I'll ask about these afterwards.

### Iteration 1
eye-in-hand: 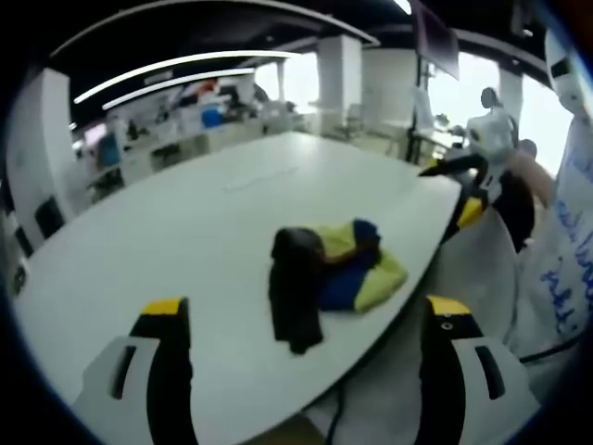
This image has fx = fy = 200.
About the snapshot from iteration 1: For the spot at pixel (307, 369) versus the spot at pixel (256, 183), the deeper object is the spot at pixel (256, 183).

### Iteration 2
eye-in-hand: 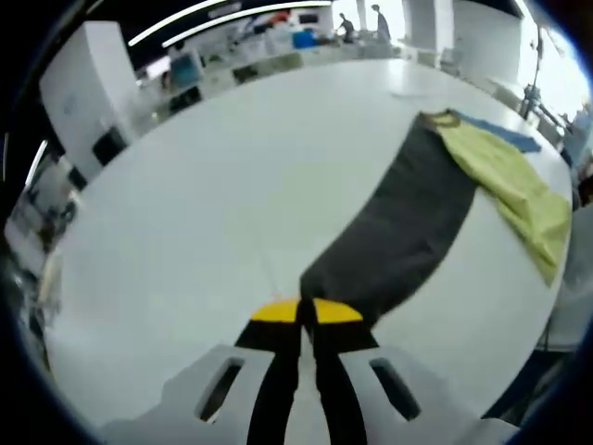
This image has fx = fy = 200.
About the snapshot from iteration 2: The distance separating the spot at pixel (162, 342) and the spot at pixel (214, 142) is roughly 0.4 m.
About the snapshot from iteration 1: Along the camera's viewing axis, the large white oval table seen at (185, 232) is 0.4 m out.
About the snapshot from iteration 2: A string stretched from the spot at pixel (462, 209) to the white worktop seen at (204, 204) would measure 0.4 m.
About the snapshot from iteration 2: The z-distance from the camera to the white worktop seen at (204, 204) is 0.3 m.
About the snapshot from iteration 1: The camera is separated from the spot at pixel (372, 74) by 3.6 m.
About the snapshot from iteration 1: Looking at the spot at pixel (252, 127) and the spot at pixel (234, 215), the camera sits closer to the spot at pixel (234, 215).
